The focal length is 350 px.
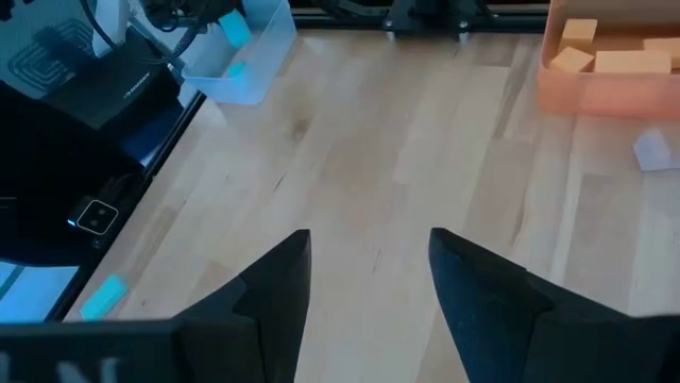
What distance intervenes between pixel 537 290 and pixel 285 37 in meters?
0.59

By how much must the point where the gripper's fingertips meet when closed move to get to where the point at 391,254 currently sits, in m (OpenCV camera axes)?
(0.048, 0.051, 0.260)

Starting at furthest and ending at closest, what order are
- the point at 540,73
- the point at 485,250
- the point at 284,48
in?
1. the point at 284,48
2. the point at 540,73
3. the point at 485,250

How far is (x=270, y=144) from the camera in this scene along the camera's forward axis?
1.649ft

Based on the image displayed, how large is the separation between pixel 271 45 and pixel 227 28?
71 millimetres

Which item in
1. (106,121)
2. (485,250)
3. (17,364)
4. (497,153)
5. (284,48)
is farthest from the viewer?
(106,121)

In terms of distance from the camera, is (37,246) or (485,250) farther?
(37,246)

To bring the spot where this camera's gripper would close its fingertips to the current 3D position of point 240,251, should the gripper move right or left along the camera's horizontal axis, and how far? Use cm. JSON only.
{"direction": "left", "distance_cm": 13.2}

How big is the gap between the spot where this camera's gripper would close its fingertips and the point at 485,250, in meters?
0.04

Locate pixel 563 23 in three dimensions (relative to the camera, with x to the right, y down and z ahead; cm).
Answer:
(26.2, -19.1, 39.3)

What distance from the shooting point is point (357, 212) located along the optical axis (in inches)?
15.97

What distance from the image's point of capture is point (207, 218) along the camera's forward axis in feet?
1.56

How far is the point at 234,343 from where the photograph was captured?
48 millimetres

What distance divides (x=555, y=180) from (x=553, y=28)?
17.4 cm

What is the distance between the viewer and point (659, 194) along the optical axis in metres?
0.31

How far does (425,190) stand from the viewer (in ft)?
1.28

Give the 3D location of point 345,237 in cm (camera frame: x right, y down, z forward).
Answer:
(1.0, 5.5, 39.5)

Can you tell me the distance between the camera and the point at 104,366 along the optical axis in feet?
0.12

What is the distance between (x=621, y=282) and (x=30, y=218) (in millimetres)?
738

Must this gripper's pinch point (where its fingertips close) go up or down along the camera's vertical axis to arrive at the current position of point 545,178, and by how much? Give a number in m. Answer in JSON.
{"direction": "up", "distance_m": 0.030}

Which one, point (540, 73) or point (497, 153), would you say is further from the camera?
point (497, 153)

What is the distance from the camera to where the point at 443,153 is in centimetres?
40.5

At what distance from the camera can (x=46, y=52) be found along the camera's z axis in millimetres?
1189

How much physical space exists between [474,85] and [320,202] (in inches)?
9.67

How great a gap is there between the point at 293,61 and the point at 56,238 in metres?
0.47

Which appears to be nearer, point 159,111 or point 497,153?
point 497,153

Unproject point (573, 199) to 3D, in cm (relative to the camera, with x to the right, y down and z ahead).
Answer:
(23.3, 1.0, 33.6)
